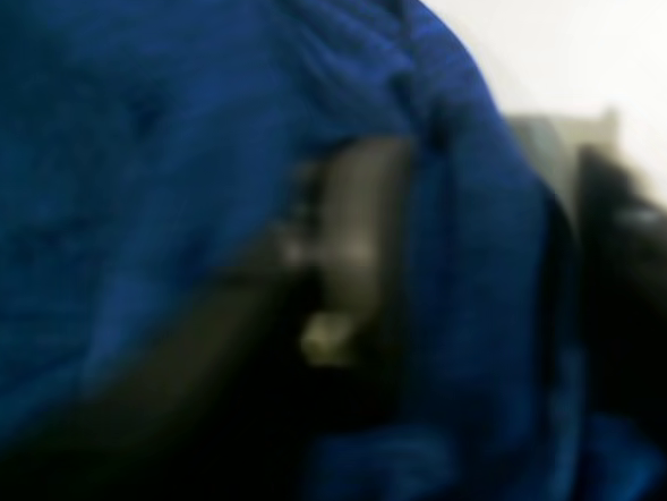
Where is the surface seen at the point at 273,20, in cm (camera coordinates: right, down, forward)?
(-0.9, -4.0, 11.2)

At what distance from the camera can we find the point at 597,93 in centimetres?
10.8

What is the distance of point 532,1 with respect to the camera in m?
0.110

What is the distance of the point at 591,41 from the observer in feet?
0.351

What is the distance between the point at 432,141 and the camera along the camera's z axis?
104 millimetres

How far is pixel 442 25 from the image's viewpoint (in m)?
0.109

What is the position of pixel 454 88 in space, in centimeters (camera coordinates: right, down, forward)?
(2.1, -2.8, 10.4)

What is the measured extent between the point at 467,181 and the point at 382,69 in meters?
0.024

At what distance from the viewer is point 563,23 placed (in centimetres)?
10.8

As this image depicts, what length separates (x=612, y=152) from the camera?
0.109 metres

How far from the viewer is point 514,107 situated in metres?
0.115

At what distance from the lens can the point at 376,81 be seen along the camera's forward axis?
0.107 metres

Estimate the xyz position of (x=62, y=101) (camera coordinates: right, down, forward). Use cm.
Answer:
(-4.8, -2.8, 12.9)
